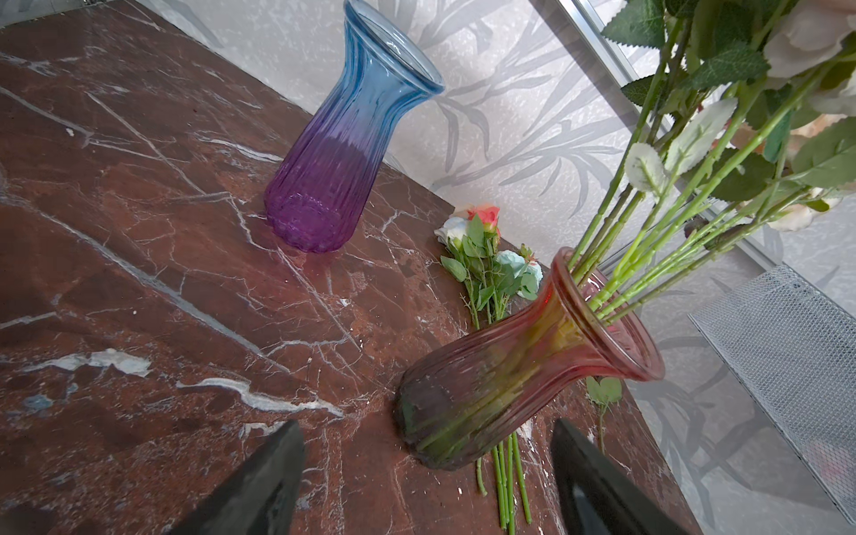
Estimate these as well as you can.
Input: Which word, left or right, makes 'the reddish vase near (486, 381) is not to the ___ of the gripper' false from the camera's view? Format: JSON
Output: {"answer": "right"}
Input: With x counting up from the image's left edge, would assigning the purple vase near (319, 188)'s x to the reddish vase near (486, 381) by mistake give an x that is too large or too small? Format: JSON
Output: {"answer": "too small"}
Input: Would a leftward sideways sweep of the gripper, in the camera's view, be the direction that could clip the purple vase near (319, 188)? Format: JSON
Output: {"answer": "yes"}
